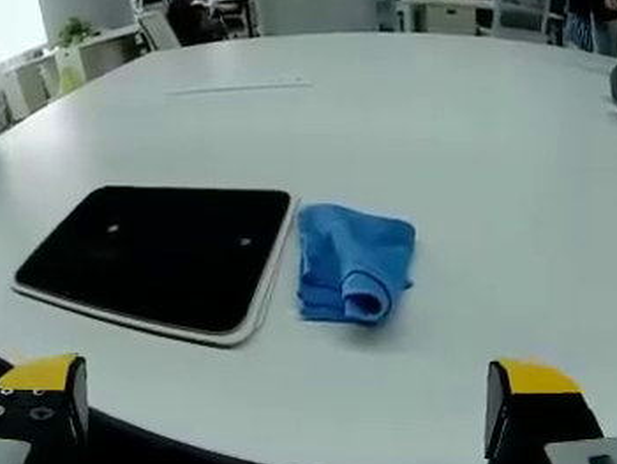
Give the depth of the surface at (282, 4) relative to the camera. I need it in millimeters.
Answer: 1162 millimeters or so.
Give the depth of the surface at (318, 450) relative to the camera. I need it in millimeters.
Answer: 158 millimeters or so.
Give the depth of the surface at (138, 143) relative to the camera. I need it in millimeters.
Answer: 473 millimeters or so.
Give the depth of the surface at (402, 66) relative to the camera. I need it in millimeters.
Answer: 694 millimeters or so.
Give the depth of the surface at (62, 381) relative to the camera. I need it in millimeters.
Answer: 83 millimeters or so.
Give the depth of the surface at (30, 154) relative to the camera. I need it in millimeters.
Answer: 513 millimeters or so.
